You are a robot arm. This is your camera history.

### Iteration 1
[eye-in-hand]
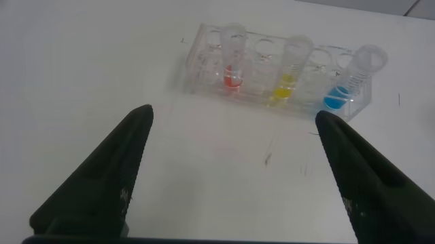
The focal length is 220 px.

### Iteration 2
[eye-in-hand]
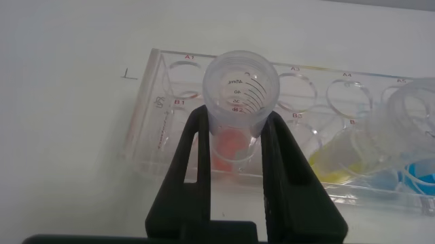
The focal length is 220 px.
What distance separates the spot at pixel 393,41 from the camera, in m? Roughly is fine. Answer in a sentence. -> From the viewpoint of this photo, the spot at pixel 393,41 is 0.26 m away.
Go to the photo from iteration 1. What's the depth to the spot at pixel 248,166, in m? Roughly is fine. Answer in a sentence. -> The spot at pixel 248,166 lies at roughly 0.31 m from the camera.
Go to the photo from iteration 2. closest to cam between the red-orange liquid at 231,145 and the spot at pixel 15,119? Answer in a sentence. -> Of the two, the red-orange liquid at 231,145 and the spot at pixel 15,119, the one nearest the camera is the red-orange liquid at 231,145.
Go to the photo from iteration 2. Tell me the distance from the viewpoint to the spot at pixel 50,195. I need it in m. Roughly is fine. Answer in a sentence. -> The depth of the spot at pixel 50,195 is 0.18 m.
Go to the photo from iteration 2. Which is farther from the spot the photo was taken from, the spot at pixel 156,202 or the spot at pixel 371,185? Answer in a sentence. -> Looking at the spot at pixel 156,202 and the spot at pixel 371,185, the one further back is the spot at pixel 371,185.
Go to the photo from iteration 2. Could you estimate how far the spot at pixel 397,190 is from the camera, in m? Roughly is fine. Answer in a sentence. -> Looking through the camera, the spot at pixel 397,190 is about 0.18 m away.
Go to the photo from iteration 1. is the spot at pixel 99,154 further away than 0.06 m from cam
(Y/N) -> Y
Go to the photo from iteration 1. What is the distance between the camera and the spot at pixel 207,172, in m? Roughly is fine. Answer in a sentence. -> The depth of the spot at pixel 207,172 is 0.31 m.
